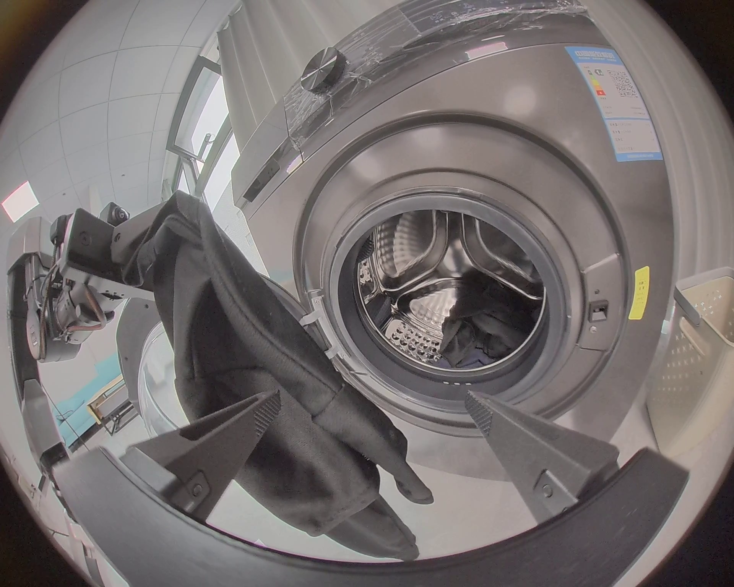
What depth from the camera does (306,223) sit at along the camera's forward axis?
0.273 meters

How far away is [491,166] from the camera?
0.451ft

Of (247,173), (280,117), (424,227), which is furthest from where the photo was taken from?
(424,227)

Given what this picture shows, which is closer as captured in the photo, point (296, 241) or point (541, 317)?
point (541, 317)

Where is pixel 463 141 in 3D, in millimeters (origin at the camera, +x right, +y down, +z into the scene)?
(85, -135, 138)

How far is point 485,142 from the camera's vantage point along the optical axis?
12.9 cm

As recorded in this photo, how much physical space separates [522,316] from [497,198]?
25.8cm

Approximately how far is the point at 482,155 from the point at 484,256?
1.063 feet

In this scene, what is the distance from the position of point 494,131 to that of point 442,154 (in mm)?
51

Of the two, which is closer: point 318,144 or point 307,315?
point 318,144

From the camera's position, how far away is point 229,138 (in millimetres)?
1259

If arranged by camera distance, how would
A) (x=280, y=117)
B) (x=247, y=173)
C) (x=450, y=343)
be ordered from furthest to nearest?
(x=450, y=343) → (x=247, y=173) → (x=280, y=117)

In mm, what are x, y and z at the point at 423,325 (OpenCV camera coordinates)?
(167, 93, 577)

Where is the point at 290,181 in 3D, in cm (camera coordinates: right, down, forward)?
(-10.7, -15.8, 24.8)

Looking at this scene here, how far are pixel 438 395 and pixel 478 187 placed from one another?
1.015 feet

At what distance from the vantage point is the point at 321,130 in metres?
0.187

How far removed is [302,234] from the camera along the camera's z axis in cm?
28.6

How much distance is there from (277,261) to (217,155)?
211.4 centimetres

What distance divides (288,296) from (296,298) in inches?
1.38

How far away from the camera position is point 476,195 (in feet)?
0.512

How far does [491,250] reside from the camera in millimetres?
399

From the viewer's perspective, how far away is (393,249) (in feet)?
1.808

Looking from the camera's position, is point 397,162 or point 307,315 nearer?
point 397,162
